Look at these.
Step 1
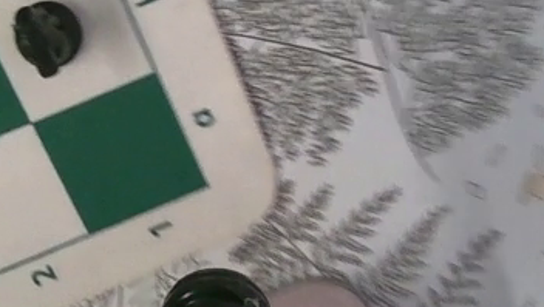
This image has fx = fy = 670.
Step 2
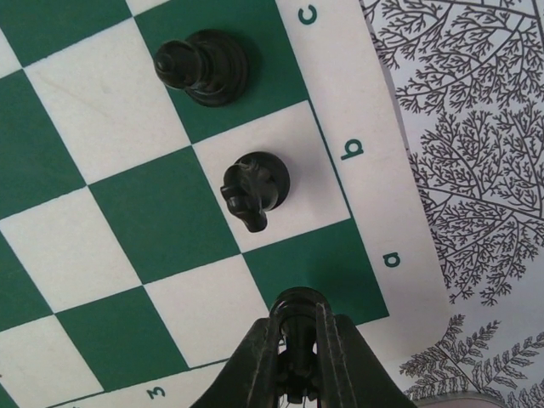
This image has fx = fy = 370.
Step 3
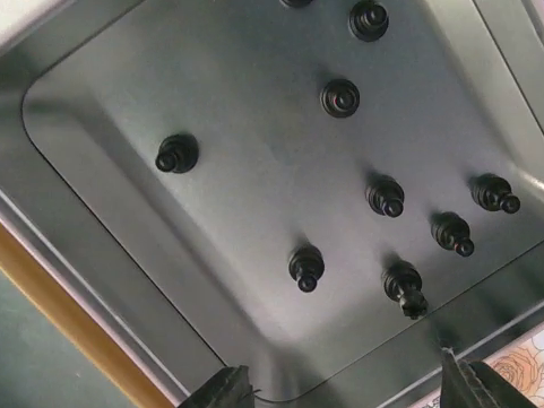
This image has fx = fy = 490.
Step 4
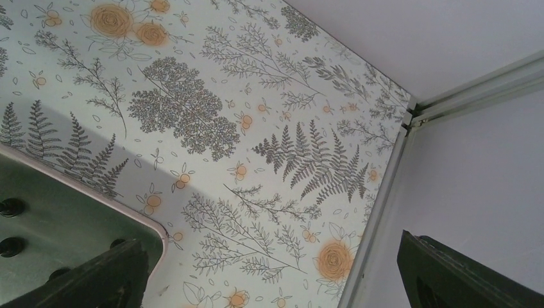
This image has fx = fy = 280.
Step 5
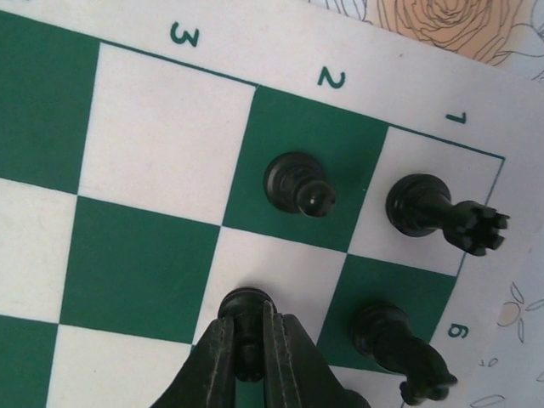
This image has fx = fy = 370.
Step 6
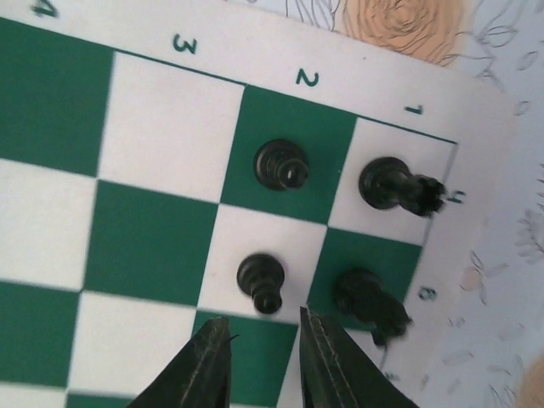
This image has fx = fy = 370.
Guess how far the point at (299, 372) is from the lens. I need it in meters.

around 0.136 m

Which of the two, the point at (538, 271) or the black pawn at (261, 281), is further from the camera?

the point at (538, 271)

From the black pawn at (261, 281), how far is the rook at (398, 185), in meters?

around 0.051 m

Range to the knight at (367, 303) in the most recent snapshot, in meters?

around 0.113 m

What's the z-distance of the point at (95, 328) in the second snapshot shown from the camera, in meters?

around 0.134 m

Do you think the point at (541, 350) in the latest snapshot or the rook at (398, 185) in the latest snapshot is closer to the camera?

the rook at (398, 185) in the latest snapshot

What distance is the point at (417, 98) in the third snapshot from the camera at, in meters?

around 0.200 m

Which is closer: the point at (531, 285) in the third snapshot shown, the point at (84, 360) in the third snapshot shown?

the point at (531, 285) in the third snapshot shown

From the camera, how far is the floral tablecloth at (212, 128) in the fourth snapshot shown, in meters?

around 0.306 m

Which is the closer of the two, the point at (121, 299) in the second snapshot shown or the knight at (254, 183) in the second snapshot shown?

the knight at (254, 183) in the second snapshot shown

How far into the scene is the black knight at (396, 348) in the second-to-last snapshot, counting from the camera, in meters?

around 0.096 m

